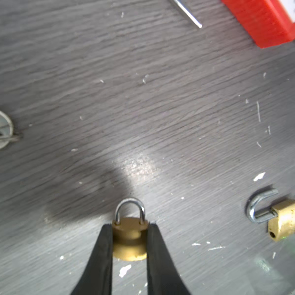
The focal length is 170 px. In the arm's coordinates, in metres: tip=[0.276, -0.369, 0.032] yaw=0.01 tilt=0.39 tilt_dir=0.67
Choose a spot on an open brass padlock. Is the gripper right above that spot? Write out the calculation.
Open brass padlock: pixel (283, 220)
Spot straight below the gripper: (126, 236)
Gap right in the picture ~ 0.162 m
Gap up in the picture ~ -0.035 m, after correcting for the viewing angle (in raw pixels, the point is above the landing spot)
Picture right, in the arm's axes = (cos(yaw), sin(yaw)) = (cos(0.01), sin(0.01)) = (1.000, 0.010)
Picture up, in the arm's axes = (-sin(yaw), cos(yaw)) = (-0.010, 1.000)
Move = gap right * picture right + gap up * picture up = 0.162 * (1.000, 0.010) + (-0.035) * (-0.010, 1.000) = (0.162, -0.033) m
Target = tip + move = (0.276, -0.369) + (0.162, -0.033) = (0.438, -0.402) m
Length of the move = sqrt(0.162**2 + (-0.033)**2) = 0.165 m
Lined up (within 0.02 m)? 0.165 >= 0.02, so no
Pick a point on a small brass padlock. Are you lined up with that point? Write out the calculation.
Small brass padlock: pixel (130, 245)
Spot straight below the gripper: (126, 236)
Gap right in the picture ~ -0.001 m
Gap up in the picture ~ 0.002 m
Picture right, in the arm's axes = (cos(yaw), sin(yaw)) = (cos(0.01), sin(0.01)) = (1.000, 0.010)
Picture up, in the arm's axes = (-sin(yaw), cos(yaw)) = (-0.010, 1.000)
Move = gap right * picture right + gap up * picture up = -0.001 * (1.000, 0.010) + 0.002 * (-0.010, 1.000) = (-0.001, 0.002) m
Target = tip + move = (0.276, -0.369) + (-0.001, 0.002) = (0.275, -0.367) m
Length of the move = sqrt((-0.001)**2 + 0.002**2) = 0.002 m
Lined up (within 0.02 m)? 0.002 < 0.02, so yes
